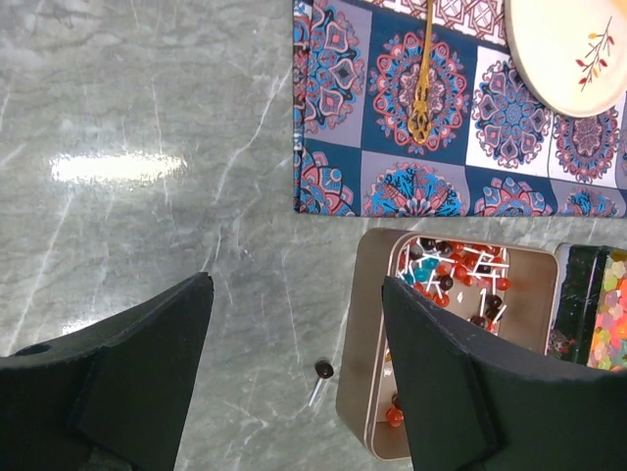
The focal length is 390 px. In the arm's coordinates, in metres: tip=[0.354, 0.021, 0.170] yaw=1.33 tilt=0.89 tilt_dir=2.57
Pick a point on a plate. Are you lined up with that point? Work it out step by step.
Plate: pixel (566, 43)
Where the gripper would land if it went straight down: (230, 250)
Error right in the picture ≈ 0.350 m
Error up in the picture ≈ 0.213 m
Picture right, in the arm's axes = (cos(yaw), sin(yaw)) = (cos(1.33), sin(1.33)) = (0.238, 0.971)
Picture up, in the arm's axes = (-sin(yaw), cos(yaw)) = (-0.971, 0.238)
Move = error right * picture right + error up * picture up = 0.350 * (0.238, 0.971) + 0.213 * (-0.971, 0.238) = (-0.124, 0.391) m
Goal = tip + move = (0.354, 0.021) + (-0.124, 0.391) = (0.230, 0.412) m
Length of the move = sqrt((-0.124)^2 + 0.391^2) = 0.410 m
Lined up (within 0.02 m)? 0.410 >= 0.02, so no
